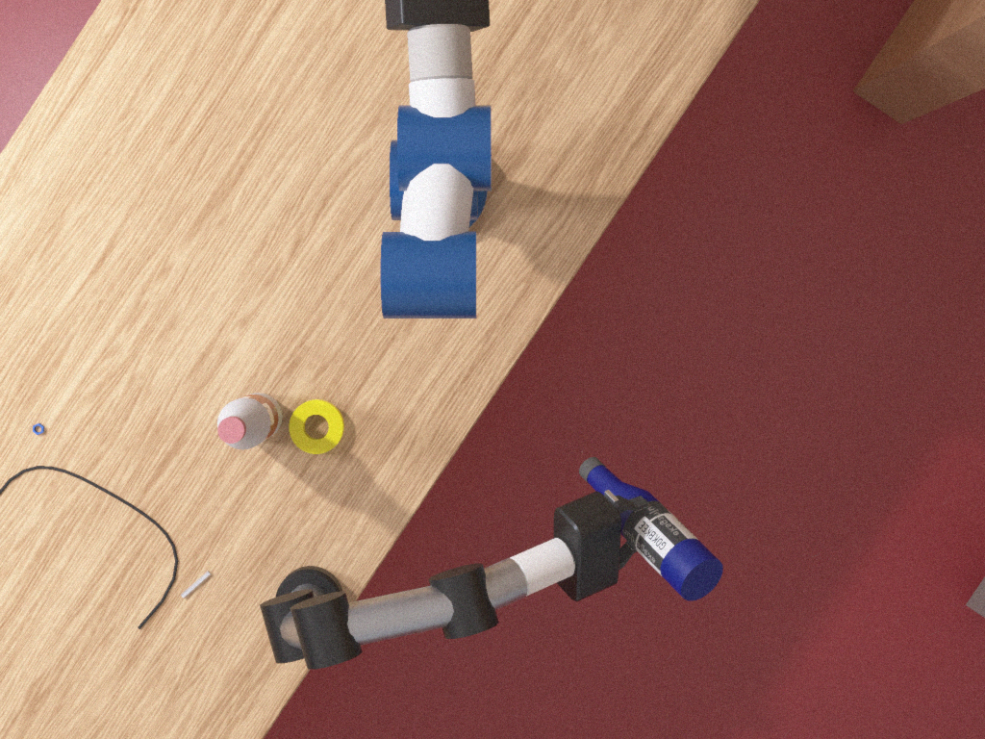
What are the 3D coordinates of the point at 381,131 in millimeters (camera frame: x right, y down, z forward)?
(-139, -298, 2183)

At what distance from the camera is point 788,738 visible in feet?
9.40

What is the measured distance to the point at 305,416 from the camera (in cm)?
217.9

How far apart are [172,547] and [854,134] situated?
4.324ft

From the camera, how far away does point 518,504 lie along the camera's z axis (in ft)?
9.35

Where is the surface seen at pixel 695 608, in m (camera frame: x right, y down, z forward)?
(0.333, 0.391, 2.857)

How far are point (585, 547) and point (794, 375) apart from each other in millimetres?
950

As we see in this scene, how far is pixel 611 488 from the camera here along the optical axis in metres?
2.10

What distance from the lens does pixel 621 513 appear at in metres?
2.06

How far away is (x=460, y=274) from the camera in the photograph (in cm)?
179.1

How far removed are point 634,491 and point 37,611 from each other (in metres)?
0.77

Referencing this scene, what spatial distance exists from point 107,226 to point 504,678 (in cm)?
108.5

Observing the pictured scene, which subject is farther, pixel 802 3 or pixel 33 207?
pixel 802 3

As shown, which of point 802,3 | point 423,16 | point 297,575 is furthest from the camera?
point 802,3

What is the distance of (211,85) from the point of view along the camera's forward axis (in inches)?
85.88

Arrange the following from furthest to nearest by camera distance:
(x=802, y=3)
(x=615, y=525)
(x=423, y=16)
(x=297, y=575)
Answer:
(x=802, y=3)
(x=297, y=575)
(x=615, y=525)
(x=423, y=16)

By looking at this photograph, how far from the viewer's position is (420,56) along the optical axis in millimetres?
1830

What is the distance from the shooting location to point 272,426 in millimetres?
2107

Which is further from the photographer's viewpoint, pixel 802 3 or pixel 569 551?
pixel 802 3

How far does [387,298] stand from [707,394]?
114.5cm

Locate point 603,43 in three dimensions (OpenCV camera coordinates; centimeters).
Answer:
(13.9, -40.7, 217.9)

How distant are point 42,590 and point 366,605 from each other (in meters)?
0.51

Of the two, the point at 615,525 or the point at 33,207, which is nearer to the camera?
the point at 615,525
